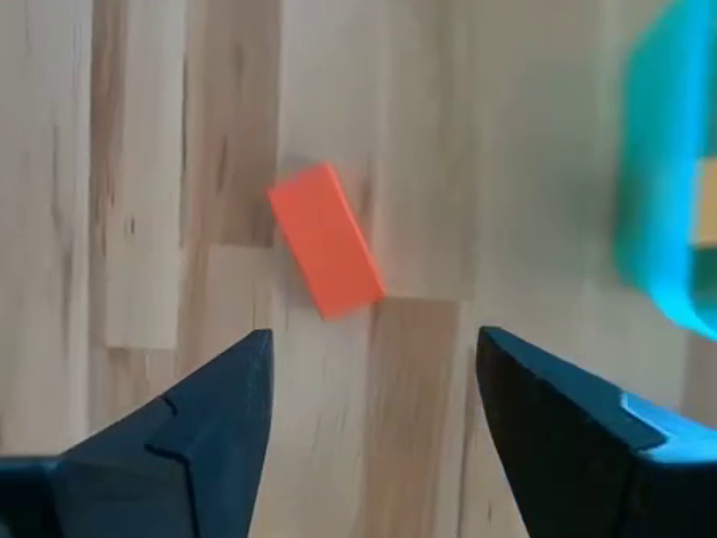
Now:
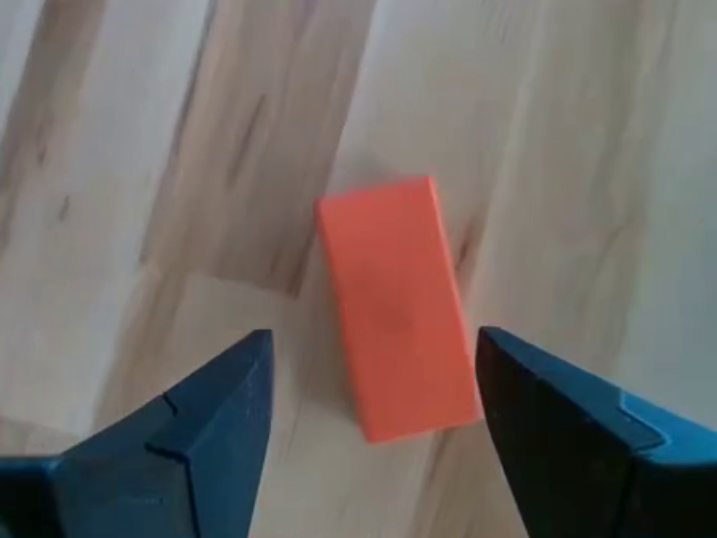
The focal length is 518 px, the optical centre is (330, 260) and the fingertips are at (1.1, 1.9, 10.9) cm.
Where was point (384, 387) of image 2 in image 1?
[325, 288]
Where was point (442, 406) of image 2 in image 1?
[360, 291]
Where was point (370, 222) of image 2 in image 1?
[297, 198]
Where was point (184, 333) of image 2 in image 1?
[213, 282]
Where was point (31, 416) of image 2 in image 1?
[144, 343]
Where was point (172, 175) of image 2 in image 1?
[186, 195]
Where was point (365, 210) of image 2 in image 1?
[293, 193]
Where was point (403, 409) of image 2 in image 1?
[338, 298]
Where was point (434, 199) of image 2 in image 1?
[334, 180]
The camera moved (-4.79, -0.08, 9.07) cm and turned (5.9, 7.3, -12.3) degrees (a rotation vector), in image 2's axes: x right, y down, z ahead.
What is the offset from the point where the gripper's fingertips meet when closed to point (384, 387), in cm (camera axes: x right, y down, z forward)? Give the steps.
Same point in image 1: (325, 288)
Lens distortion: small
Without the rotation = (325, 288) rotated by (-5.9, -7.3, 12.3) degrees = (247, 333)
Parallax in x = 247 - 384 = -137 px
Pixels from centre = 247 - 330 = -83 px
Depth = (focal length · move right - pixels from centre · move ahead) / parallax = (518 · (-4.79) - (-83) · 9.07) / (-137) = (-2481.22 - (-752.81)) / (-137) = -1728.41 / (-137) = 12.6 cm
Right of the camera = (x - centre x) · depth / focal length = (384 - 330) · 12.6 / 518 = 1.3 cm
Down from the camera = (y - centre y) · depth / focal length = (387 - 260) · 12.6 / 518 = 3.1 cm
Offset = (right, down, depth) - fingertips = (1.3, 3.1, 12.6) - (1.1, 1.9, 10.9) = (0.2, 1.2, 1.7) cm
Between the fingers? maybe
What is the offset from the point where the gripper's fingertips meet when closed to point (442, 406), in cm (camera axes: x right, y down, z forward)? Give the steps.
Same point in image 1: (360, 291)
Lens distortion: small
Without the rotation = (360, 291) rotated by (-5.9, -7.3, 12.3) degrees = (281, 343)
Parallax in x = 281 - 442 = -161 px
Pixels from centre = 281 - 330 = -49 px
Depth = (focal length · move right - pixels from centre · move ahead) / parallax = (518 · (-4.79) - (-49) · 9.07) / (-161) = (-2481.22 - (-444.43)) / (-161) = -2036.79 / (-161) = 12.7 cm
Right of the camera = (x - centre x) · depth / focal length = (442 - 330) · 12.7 / 518 = 2.7 cm
Down from the camera = (y - centre y) · depth / focal length = (406 - 260) · 12.7 / 518 = 3.6 cm
Offset = (right, down, depth) - fingertips = (2.7, 3.6, 12.7) - (1.1, 1.9, 10.9) = (1.6, 1.7, 1.8) cm
Between the fingers? no
